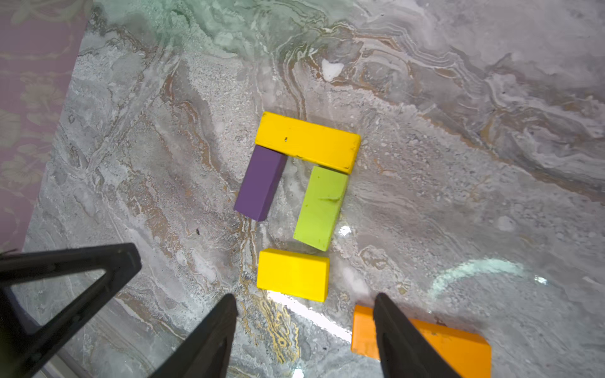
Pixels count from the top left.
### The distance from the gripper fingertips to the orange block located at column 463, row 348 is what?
0.126 m

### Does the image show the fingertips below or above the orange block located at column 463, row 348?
Above

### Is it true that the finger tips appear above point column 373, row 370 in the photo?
Yes

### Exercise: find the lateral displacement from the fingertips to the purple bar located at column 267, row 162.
0.033 m to the left

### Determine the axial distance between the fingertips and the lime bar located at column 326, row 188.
0.091 m

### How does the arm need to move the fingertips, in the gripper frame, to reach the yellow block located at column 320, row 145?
0.013 m to the right, then 0.037 m up, then 0.110 m forward

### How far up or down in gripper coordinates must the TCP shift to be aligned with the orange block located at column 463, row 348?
0.065 m down

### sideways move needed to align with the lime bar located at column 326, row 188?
0.018 m to the right

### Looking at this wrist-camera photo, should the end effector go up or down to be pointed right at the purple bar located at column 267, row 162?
Up

